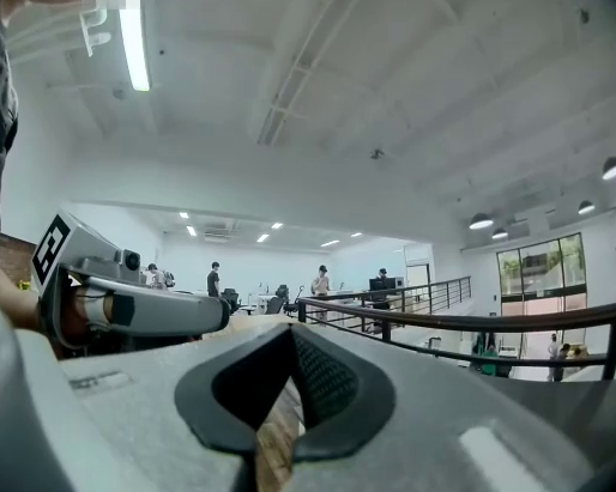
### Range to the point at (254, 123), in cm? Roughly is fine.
Roughly 211 cm.

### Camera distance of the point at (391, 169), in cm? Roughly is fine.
It's roughly 363 cm from the lens.

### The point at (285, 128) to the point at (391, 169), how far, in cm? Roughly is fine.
My estimate is 249 cm.

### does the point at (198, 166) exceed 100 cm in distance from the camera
Yes

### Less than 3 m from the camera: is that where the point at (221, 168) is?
Yes

